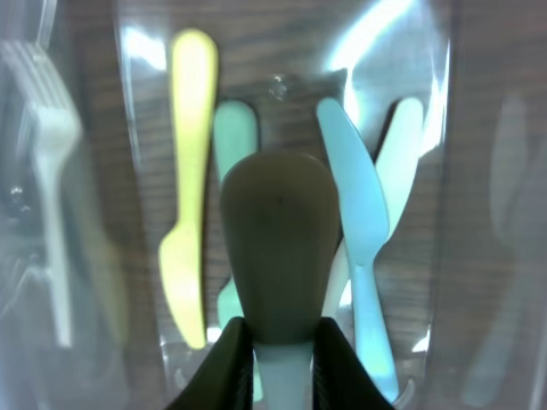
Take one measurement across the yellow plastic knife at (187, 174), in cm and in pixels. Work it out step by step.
True size ≈ 16.7 cm
Edges: (180, 331), (194, 29)
Apparent size = sqrt((194 - 180)^2 + (331 - 29)^2) = 302 px
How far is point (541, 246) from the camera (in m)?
0.191
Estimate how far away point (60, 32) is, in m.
0.186
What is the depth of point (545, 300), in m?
0.198
